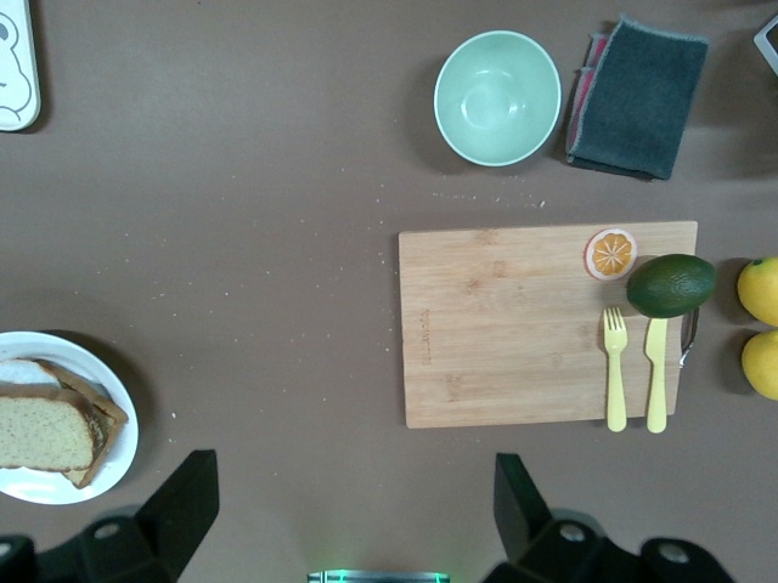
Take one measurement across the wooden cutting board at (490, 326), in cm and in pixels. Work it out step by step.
Physical span ≈ 27.9 cm
Edges: (403, 330), (647, 320)
Span in the image = √((647 − 403)² + (330 − 320)²) = 244 px
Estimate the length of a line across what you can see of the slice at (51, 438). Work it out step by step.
Physical span ≈ 10.0 cm
Edges: (51, 385), (51, 470)
Span in the image = 470 − 385 = 85 px
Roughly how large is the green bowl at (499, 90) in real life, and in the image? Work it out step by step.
Physical span ≈ 12.0 cm
Edges: (497, 30), (497, 165)
Span in the image = 165 − 30 = 135 px
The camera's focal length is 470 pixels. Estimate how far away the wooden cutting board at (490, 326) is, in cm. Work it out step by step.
Distance from the camera = focal length × physical span ÷ span in the image = 470 × 27.9 ÷ 244 = 53.7 cm
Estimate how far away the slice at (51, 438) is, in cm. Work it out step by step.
Distance from the camera = focal length × physical span ÷ span in the image = 470 × 10.0 ÷ 85 = 55.3 cm
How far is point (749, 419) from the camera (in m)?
0.584
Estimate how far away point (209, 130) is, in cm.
49.3
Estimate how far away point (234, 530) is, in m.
0.623
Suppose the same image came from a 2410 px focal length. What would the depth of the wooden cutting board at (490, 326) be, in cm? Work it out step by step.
Distance from the camera = focal length × physical span ÷ span in the image = 2410 × 27.9 ÷ 244 = 275.6 cm
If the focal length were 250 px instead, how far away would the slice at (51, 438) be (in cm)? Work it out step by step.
Distance from the camera = focal length × physical span ÷ span in the image = 250 × 10.0 ÷ 85 = 29.4 cm
